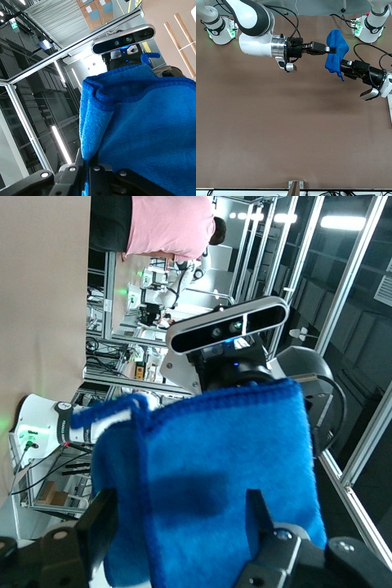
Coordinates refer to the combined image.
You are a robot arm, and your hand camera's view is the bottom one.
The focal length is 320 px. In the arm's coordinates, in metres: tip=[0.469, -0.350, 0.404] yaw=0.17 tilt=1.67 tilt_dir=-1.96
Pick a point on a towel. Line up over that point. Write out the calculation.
Towel: pixel (215, 482)
Spot straight below the gripper: (181, 515)
Error right in the image ≈ 0.014 m
Error up in the image ≈ -0.012 m, ignoring height (the point only appears above the landing spot because of the viewpoint)
Image right, in the arm's axes = (cos(yaw), sin(yaw)) = (cos(0.17), sin(0.17)) = (0.986, 0.169)
Image up, in the arm's axes = (-sin(yaw), cos(yaw)) = (-0.169, 0.986)
Move = error right × image right + error up × image up = 0.014 × (0.986, 0.169) + (-0.012) × (-0.169, 0.986) = (0.016, -0.009) m
Target = tip + move = (0.469, -0.350) + (0.016, -0.009) = (0.485, -0.359) m
Length of the move = √(0.016² + (-0.009)²) = 0.018 m
Already lined up (within 0.02 m)? 0.018 < 0.02, so yes
